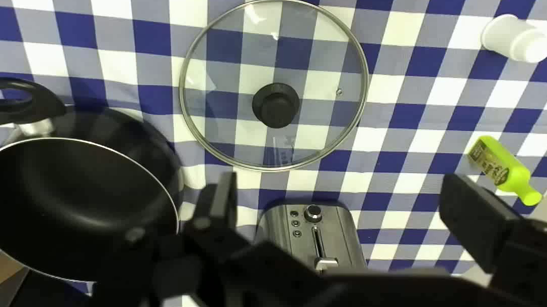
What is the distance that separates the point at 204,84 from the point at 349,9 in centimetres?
20.1

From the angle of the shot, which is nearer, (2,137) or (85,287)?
(2,137)

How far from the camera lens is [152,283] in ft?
0.306

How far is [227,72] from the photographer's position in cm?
47.1

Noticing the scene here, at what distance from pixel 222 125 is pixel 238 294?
42.9 cm

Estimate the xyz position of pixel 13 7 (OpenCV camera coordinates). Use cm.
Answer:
(-29.2, -16.4, 40.9)

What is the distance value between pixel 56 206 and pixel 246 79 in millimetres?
340

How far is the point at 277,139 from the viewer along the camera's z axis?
53.5cm

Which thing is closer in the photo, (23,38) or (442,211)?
(442,211)

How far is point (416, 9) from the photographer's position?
0.444 metres

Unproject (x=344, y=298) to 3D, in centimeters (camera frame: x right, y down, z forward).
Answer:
(1.5, 3.0, 7.9)

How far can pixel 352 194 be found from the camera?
0.606 metres

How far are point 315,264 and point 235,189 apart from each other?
0.385 metres

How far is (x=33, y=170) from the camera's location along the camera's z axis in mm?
505

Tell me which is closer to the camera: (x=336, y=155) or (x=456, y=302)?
(x=456, y=302)

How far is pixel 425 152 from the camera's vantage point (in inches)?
22.35

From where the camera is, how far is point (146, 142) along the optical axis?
0.463m
